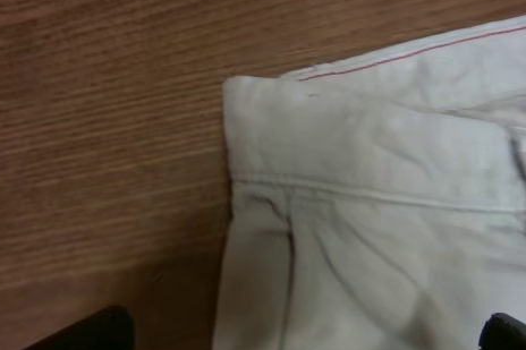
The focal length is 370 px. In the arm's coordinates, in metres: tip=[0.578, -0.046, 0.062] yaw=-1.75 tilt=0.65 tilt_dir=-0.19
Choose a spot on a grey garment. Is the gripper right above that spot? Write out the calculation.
Grey garment: pixel (438, 211)
Spot straight below the gripper: (306, 305)
Gap right in the image ~ 0.056 m
Gap up in the image ~ 0.040 m
Image right, in the arm's axes = (cos(yaw), sin(yaw)) = (cos(-1.75), sin(-1.75)) = (-0.178, -0.984)
Image up, in the arm's axes = (-sin(yaw), cos(yaw)) = (0.984, -0.178)
Move = gap right * image right + gap up * image up = 0.056 * (-0.178, -0.984) + 0.040 * (0.984, -0.178) = (0.029, -0.062) m
New position = tip + move = (0.578, -0.046) + (0.029, -0.062) = (0.607, -0.108) m
Length of the move = sqrt(0.029**2 + (-0.062)**2) = 0.068 m
Lined up (within 0.02 m)? 0.068 >= 0.02, so no
